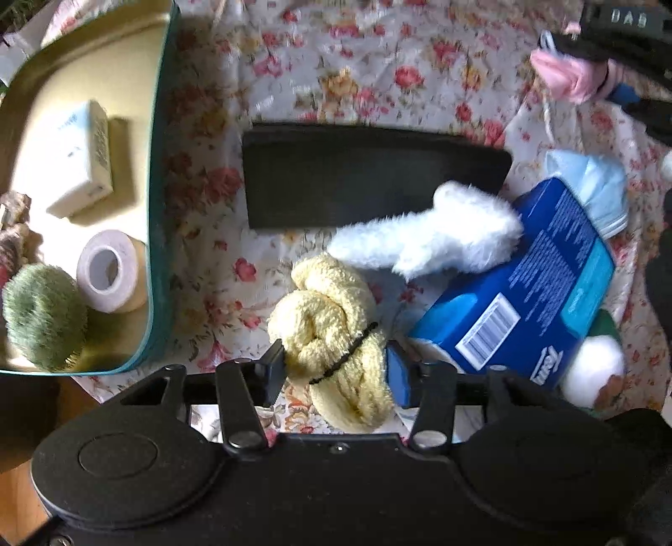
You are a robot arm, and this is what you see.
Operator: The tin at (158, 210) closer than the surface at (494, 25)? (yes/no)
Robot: yes
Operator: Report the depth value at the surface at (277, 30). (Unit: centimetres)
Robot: 19.4 cm
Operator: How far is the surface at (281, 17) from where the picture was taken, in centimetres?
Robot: 19.4 cm
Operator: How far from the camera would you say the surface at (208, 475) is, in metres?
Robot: 0.046 m
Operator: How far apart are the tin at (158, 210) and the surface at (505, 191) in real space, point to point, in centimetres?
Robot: 24.8 cm
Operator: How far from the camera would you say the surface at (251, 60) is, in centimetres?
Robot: 19.3 cm
